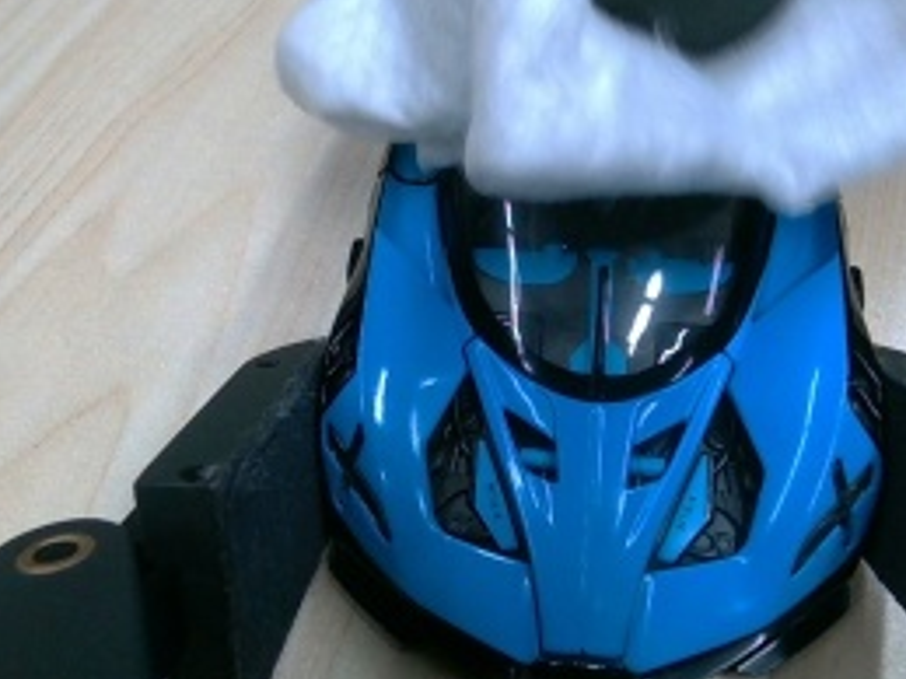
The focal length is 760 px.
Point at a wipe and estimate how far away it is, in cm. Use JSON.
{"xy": [453, 50], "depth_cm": 8.4}
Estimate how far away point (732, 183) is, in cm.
8.0
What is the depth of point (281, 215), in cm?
13.3
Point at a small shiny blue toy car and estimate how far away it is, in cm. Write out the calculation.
Pixel: (603, 463)
Edge pixels: (322, 407), (880, 480)
Apparent size = sqrt((880 - 322)**2 + (480 - 407)**2) = 563 px
True size ~ 6.0 cm
Depth = focal length * true size / apparent size = 760 * 6.0 / 563 = 8.1 cm
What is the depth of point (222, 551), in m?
0.063
